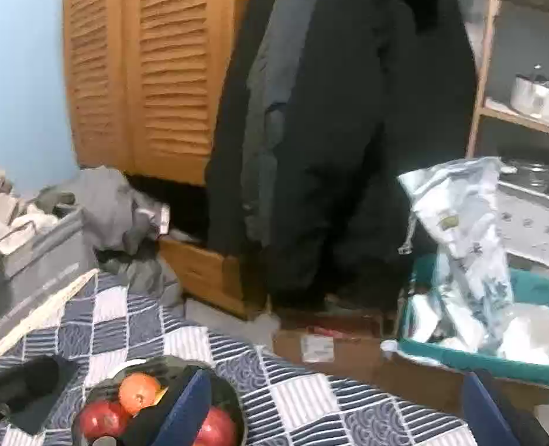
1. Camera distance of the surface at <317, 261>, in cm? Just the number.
72.0
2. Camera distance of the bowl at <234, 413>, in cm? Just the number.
39.1
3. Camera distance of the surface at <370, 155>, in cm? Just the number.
63.6
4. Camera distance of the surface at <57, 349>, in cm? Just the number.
52.7
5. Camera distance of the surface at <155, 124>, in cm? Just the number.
92.4
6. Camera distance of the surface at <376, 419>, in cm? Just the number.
38.7
